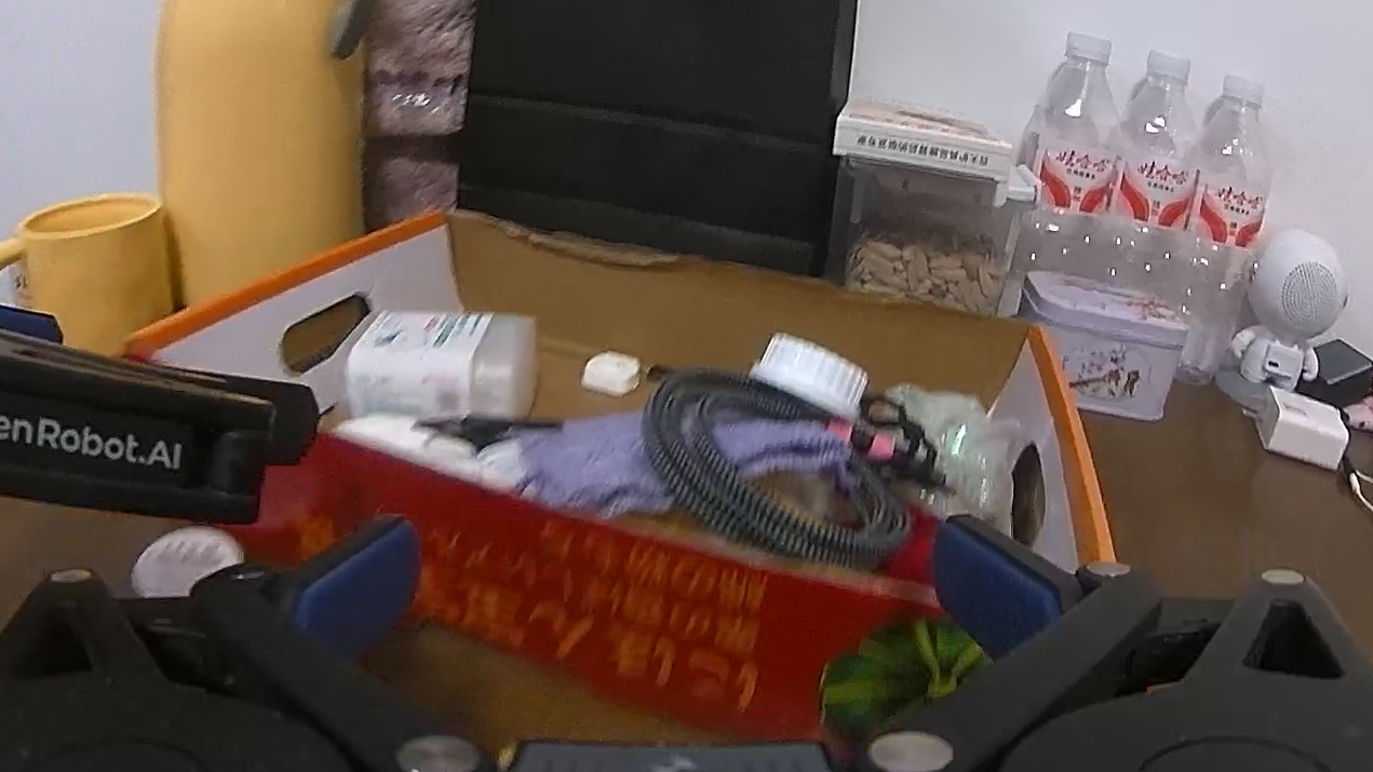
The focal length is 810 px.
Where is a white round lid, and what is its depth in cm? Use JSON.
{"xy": [817, 373], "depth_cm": 26.2}
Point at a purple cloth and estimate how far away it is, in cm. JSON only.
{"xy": [595, 468], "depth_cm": 22.5}
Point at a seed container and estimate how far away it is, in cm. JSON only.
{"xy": [919, 240], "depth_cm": 46.2}
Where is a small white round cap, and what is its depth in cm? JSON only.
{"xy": [185, 559], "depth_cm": 23.0}
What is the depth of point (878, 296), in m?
0.379
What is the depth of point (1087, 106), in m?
0.476
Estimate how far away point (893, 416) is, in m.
0.282
